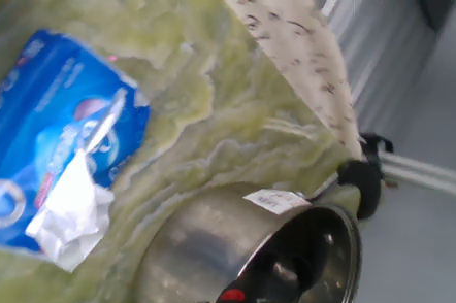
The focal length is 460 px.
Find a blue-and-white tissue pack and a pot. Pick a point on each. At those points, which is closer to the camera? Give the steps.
Blue-and-white tissue pack: at (49, 140), depth ≈ 30.5 cm
Pot: at (232, 231), depth ≈ 38.4 cm
Comparison: 30.5 < 38.4
Answer: blue-and-white tissue pack
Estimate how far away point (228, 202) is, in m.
0.417
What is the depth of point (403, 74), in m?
0.753
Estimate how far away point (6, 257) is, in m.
0.350
